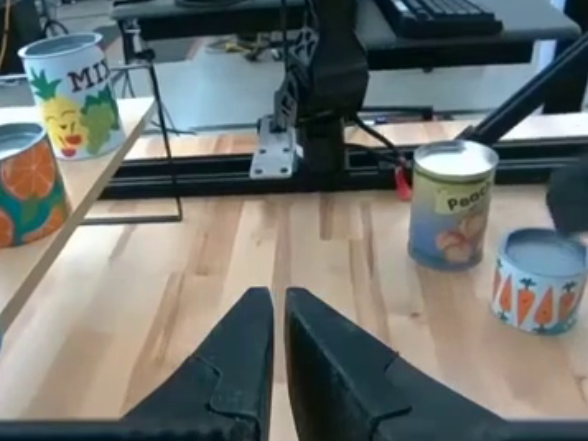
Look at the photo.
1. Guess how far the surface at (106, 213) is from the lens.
I'd estimate 62.3 centimeters.
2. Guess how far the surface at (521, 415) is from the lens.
I'd estimate 37.3 centimeters.
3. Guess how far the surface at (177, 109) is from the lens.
I'd estimate 319.4 centimeters.
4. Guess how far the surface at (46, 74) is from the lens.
I'd estimate 37.1 centimeters.
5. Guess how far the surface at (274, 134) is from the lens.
I'd estimate 72.2 centimeters.
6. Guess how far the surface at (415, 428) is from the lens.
I'd estimate 5.5 centimeters.
